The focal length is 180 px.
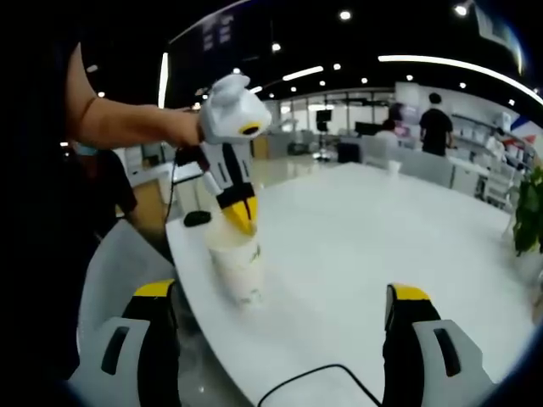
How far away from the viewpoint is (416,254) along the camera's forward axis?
32.6 centimetres

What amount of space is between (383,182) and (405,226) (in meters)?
0.444

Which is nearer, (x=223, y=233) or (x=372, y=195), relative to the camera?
(x=223, y=233)

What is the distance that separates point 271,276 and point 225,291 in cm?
9.4

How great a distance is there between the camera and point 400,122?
2.352m

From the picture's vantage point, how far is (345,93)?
5.103 metres

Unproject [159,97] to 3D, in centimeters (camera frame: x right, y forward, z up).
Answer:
(-349.6, 364.1, 323.6)

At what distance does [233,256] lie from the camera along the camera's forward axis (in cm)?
20.8

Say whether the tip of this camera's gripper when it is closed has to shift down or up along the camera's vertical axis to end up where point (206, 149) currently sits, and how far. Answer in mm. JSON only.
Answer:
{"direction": "up", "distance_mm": 126}

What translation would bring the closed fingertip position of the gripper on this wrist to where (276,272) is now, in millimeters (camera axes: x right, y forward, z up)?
(-17, 216, -76)

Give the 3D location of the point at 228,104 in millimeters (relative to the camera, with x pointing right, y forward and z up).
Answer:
(-55, 167, 112)

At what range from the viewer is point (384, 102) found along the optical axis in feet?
13.954

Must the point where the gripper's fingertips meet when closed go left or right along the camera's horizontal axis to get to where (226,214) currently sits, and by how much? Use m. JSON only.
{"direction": "left", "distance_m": 0.083}

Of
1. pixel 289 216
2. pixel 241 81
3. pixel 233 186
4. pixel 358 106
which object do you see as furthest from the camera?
pixel 358 106

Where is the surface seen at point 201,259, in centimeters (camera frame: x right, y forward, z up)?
(-18.6, 38.9, -12.5)

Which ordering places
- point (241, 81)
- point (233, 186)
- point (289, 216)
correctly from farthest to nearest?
1. point (289, 216)
2. point (233, 186)
3. point (241, 81)

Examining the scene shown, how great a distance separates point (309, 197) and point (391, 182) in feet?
1.640

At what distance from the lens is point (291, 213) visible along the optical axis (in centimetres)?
57.6

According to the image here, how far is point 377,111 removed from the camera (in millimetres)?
4598

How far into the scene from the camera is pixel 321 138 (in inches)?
222.72

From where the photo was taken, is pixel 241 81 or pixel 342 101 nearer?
pixel 241 81

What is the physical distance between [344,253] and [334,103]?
6.711 meters

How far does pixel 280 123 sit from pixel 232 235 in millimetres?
6441

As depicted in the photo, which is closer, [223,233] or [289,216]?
[223,233]

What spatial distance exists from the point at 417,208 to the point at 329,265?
0.477m

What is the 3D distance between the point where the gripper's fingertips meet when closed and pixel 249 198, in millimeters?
150

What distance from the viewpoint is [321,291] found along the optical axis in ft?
0.949
